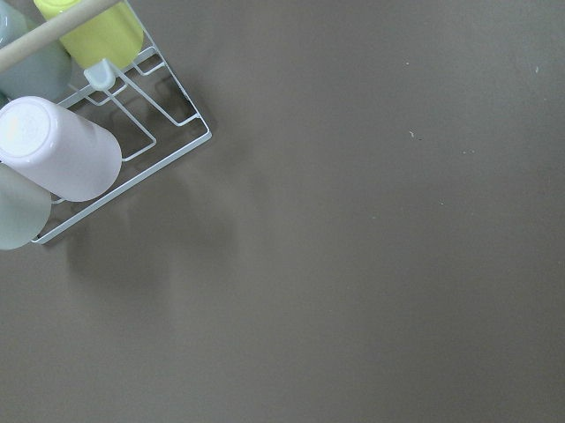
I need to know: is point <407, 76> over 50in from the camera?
No
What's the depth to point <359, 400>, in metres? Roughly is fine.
0.41m
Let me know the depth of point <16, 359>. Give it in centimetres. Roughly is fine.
43cm
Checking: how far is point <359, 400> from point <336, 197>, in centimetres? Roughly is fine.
21cm
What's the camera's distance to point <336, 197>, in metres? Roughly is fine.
0.45m
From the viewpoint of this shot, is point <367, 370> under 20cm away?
No
